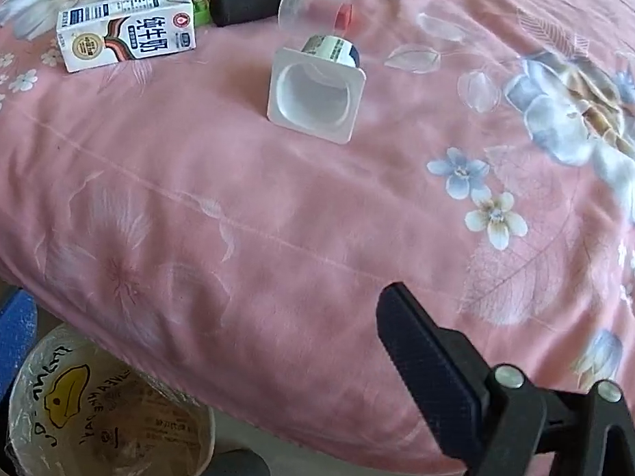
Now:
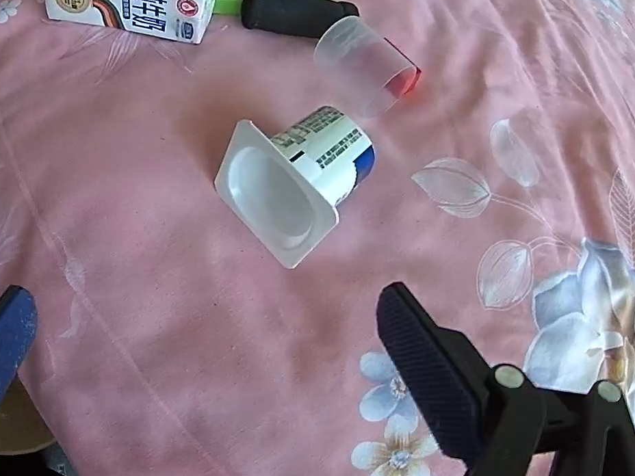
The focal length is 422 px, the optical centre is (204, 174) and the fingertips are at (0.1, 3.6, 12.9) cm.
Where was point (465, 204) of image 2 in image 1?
[428, 65]
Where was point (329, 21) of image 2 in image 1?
out of view
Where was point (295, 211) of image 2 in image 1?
[331, 106]
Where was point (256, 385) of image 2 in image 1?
[379, 209]
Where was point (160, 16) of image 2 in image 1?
[162, 36]
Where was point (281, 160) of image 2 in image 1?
[313, 62]
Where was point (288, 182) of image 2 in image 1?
[318, 87]
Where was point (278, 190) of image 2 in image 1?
[313, 96]
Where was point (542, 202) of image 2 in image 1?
[475, 44]
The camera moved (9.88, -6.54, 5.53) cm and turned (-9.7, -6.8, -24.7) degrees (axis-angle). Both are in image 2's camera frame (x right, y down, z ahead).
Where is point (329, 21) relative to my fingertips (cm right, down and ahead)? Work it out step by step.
Same point in image 1: out of view, so can't triangulate
Depth ~ 27.8 cm
Right of the camera ~ 9.0 cm
Down from the camera ~ -11.0 cm
From the fingertips = (right, down, depth) - fingertips = (9.0, -11.0, 27.8) - (0.1, 3.6, 12.9) = (8.9, -14.6, 14.9) cm
Between the fingers? no
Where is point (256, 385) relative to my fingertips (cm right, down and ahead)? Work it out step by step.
Same point in image 1: (379, 209)
Lens distortion: significant, but it mostly cancels in the depth
Corrected for the turn = (379, 209) rotated by (9.7, 6.8, 24.7) degrees = (419, 223)
Shift in x = 419 - 256 = 163 px
Pixels from centre = 419 - 204 = 215 px
Depth = (focal length * move right - pixels from centre * move ahead) / shift = (422 * 9.88 - 215 * 5.53) / 163 = (4169.36 - 1188.95) / 163 = 2980.41 / 163 = 18.3 cm
Right of the camera ~ 2.5 cm
Down from the camera ~ 10.1 cm
From the fingertips = (right, down, depth) - fingertips = (2.5, 10.1, 18.3) - (0.1, 3.6, 12.9) = (2.4, 6.5, 5.4) cm
Between the fingers? no
